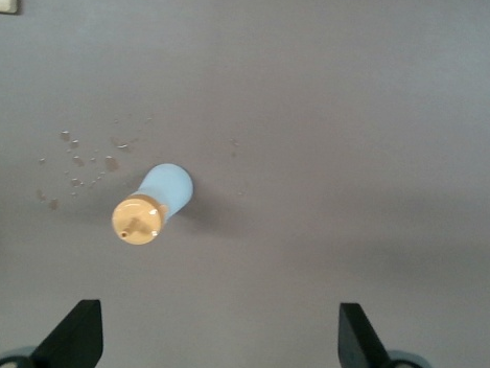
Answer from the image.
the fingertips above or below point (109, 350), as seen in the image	above
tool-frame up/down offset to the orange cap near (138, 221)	down 34 mm
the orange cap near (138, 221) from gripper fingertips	295 mm
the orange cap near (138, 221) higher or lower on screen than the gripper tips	higher
